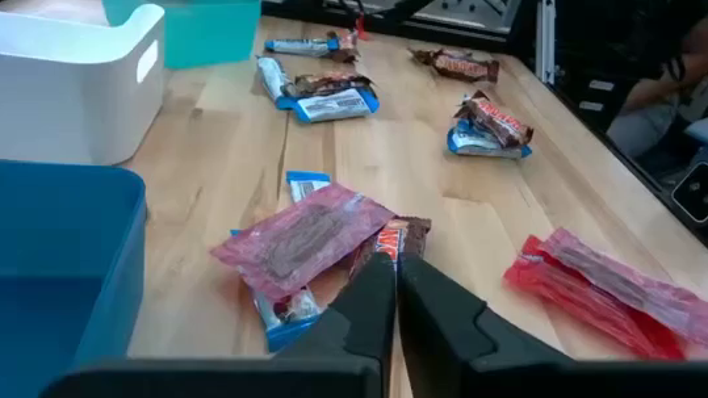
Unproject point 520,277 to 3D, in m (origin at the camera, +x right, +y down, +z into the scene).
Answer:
(0.112, 0.053, 0.285)

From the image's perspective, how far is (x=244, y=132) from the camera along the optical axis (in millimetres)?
376

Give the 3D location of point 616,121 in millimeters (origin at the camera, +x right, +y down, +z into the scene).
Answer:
(499, -147, 798)

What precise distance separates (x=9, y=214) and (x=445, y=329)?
228mm

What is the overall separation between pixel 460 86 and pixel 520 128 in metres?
0.176

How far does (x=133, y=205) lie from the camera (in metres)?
0.209

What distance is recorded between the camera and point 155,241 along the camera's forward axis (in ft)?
0.858

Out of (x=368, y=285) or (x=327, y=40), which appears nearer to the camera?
(x=368, y=285)

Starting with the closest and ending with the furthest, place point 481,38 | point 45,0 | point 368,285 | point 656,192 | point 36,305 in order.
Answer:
point 368,285 → point 36,305 → point 656,192 → point 45,0 → point 481,38

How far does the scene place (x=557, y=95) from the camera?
601 mm

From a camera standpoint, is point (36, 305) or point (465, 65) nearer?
point (36, 305)

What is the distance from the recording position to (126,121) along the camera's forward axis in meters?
0.304

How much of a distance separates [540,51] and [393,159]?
416 millimetres

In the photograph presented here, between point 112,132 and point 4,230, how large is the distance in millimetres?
109

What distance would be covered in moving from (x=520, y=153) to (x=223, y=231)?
28.9 cm

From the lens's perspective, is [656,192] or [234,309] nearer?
[234,309]

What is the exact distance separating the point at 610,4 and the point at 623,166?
15.35 inches

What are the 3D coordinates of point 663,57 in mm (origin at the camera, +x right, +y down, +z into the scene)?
(543, -248, 731)

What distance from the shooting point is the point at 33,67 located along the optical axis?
0.815ft

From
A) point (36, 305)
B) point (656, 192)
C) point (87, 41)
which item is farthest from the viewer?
point (656, 192)

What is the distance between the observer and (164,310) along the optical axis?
225mm

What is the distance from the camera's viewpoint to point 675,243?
0.357 metres

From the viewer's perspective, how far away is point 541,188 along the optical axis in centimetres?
38.9
